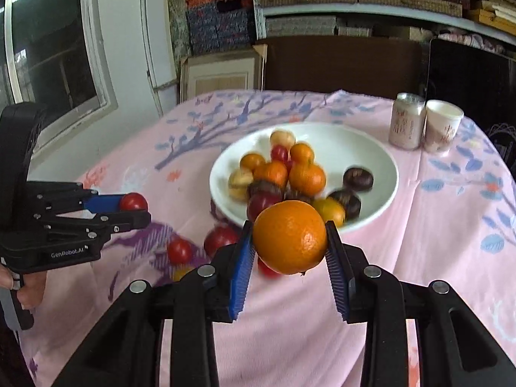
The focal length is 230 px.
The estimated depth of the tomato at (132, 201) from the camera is 182mm.
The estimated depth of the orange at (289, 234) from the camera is 101mm.
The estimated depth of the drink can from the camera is 352mm.
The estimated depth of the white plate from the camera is 383mm.
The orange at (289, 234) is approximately 35mm in width.
